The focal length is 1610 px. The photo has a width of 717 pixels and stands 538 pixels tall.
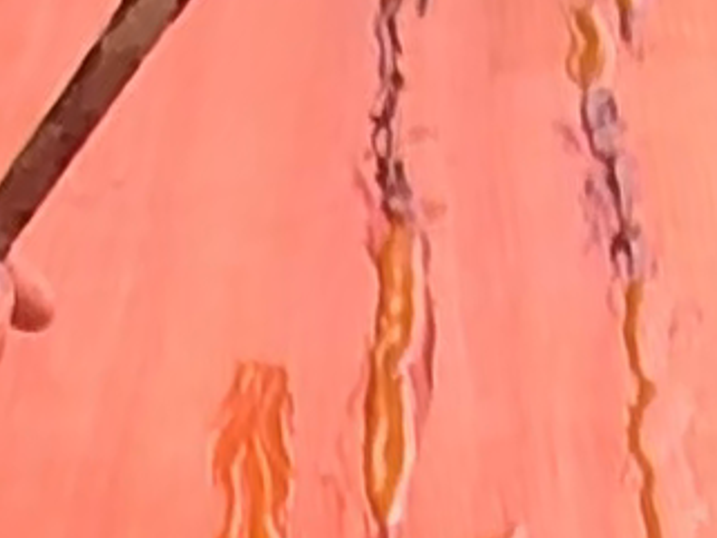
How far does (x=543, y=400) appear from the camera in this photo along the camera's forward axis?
0.471 metres

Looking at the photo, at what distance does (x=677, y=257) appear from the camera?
20.59 inches

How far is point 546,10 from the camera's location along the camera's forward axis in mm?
612

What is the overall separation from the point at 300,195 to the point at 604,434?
0.131 metres

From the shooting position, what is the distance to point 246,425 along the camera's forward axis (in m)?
0.458

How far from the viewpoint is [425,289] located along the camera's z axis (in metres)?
0.506

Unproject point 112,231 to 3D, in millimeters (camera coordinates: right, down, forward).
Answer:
(-79, -12, 515)

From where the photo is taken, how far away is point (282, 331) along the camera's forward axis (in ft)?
1.577

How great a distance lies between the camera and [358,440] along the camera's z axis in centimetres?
45.7

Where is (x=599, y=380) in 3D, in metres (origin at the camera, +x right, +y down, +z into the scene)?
(0.070, 0.033, 0.478)

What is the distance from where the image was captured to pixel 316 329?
0.484 meters

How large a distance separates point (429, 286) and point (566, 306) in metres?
0.042

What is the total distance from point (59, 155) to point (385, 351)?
0.137m

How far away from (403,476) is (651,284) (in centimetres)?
11.7

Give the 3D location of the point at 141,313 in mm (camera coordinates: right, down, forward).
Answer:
(-66, 14, 485)

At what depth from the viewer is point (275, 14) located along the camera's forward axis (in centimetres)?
58.2

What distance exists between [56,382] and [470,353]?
0.123 m
